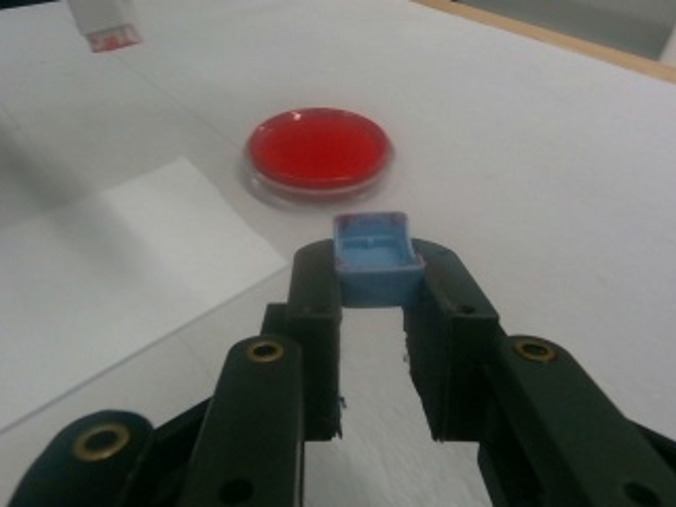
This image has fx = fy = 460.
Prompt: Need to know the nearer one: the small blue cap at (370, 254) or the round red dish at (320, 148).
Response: The small blue cap is nearer.

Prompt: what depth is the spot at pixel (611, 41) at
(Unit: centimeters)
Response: I'd estimate 142.6 centimeters.

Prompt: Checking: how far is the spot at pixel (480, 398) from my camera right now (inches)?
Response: Maybe 3.0 inches.

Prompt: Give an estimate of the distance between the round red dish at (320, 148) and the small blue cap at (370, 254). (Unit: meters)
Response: approx 0.163 meters

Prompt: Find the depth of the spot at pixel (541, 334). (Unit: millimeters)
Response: It's about 178 millimeters away.

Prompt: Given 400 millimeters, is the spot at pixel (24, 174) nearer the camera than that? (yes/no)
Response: yes

